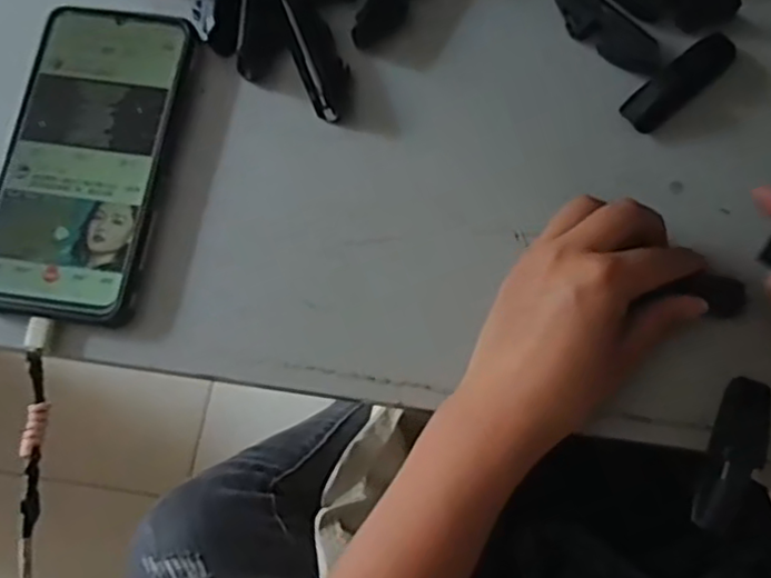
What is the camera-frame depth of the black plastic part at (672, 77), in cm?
38.2
